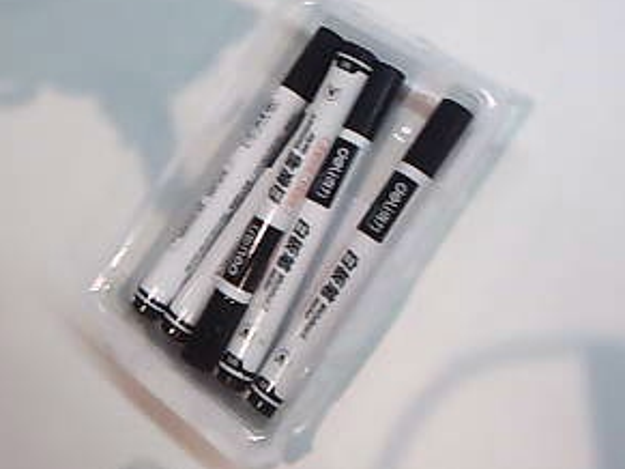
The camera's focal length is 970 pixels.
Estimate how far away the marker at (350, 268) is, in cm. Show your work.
Real size ≈ 14.2 cm
Edge pixels: (260, 409), (456, 103)
Size in the image = √((456 − 260)² + (409 − 103)²) = 363 px
Distance from the camera = focal length × real size ÷ size in the image = 970 × 14.2 ÷ 363 = 37.9 cm
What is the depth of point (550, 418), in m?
0.360
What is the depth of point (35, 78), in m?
0.472
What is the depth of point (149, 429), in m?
0.405
